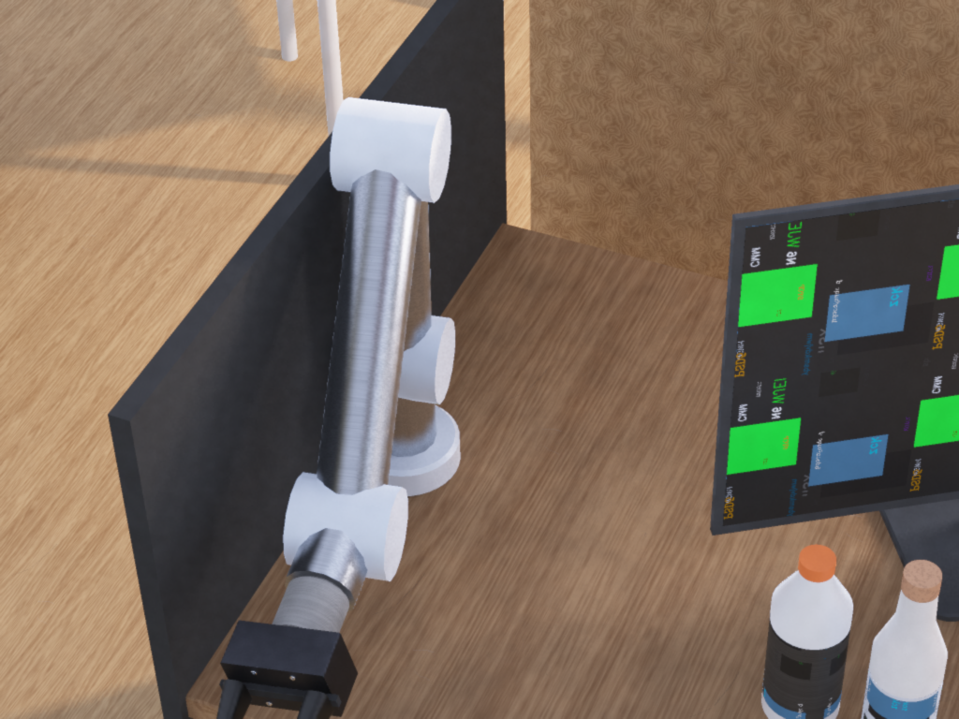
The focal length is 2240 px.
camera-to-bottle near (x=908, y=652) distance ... 5.8 feet
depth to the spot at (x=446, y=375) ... 6.9 feet
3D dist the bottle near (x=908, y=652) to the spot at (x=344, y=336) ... 1.7 feet
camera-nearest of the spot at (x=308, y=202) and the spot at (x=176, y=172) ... the spot at (x=308, y=202)
